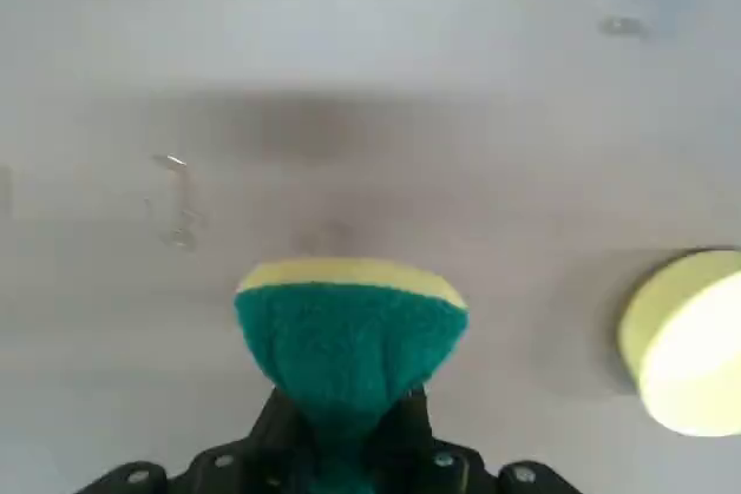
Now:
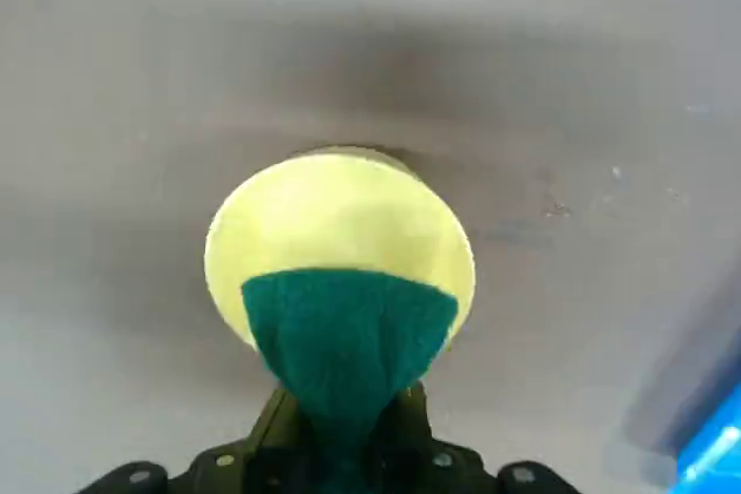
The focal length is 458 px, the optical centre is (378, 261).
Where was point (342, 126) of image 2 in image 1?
[714, 221]
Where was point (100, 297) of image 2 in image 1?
[469, 389]
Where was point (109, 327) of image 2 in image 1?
[465, 415]
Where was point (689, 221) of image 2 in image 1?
out of view
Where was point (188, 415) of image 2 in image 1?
hidden
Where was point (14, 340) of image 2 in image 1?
hidden
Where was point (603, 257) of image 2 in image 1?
out of view
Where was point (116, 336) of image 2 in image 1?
[469, 423]
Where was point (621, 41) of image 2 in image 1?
out of view
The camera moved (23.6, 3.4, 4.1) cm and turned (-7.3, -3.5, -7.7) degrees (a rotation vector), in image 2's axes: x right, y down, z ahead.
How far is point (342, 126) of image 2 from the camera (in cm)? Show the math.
Match in image 1: (714, 221)
Lens distortion: small
Corrected for the turn = (714, 221) rotated by (7.3, 3.5, 7.7) degrees = (771, 209)
Shift in x = 771 - 342 = 429 px
Pixels from centre = 771 - 378 = 393 px
Depth = (focal length * move right - pixels from centre * move ahead) / shift = (458 * 23.6 - 393 * 4.1) / 429 = (10808.8 - 1611.3) / 429 = 9197.5 / 429 = 21.4 cm
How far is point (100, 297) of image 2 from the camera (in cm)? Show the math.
Match in image 1: (469, 389)
Lens distortion: small
Corrected for the turn = (469, 389) rotated by (7.3, 3.5, 7.7) degrees = (481, 342)
Shift in x = 481 - 100 = 381 px
Pixels from centre = 481 - 378 = 103 px
Depth = (focal length * move right - pixels from centre * move ahead) / shift = (458 * 23.6 - 103 * 4.1) / 381 = (10808.8 - 422.3) / 381 = 10386.5 / 381 = 27.3 cm
